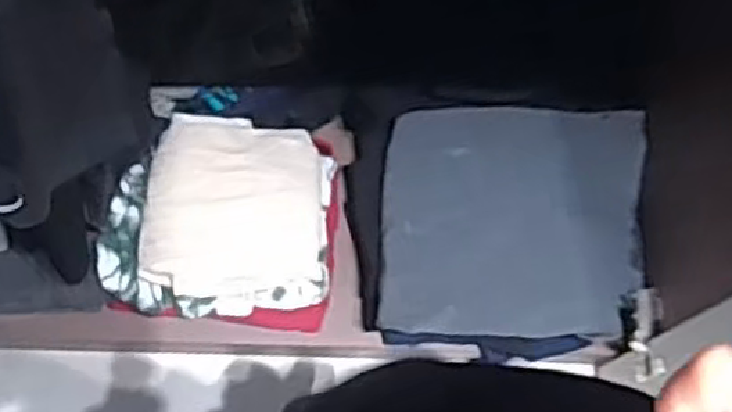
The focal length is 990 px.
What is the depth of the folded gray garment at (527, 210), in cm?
119.0
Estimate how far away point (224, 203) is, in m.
1.120
